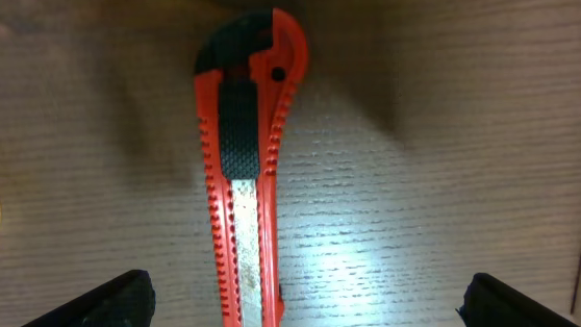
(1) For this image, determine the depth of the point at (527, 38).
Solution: ~12.0 centimetres
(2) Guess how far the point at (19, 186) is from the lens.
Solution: ~13.2 centimetres
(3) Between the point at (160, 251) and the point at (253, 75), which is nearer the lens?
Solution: The point at (253, 75)
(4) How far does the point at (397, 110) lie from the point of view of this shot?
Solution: ~12.7 centimetres
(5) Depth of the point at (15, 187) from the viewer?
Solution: ~13.2 centimetres
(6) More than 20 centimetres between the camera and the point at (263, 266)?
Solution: No
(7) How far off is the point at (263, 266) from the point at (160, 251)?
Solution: ~4.5 centimetres
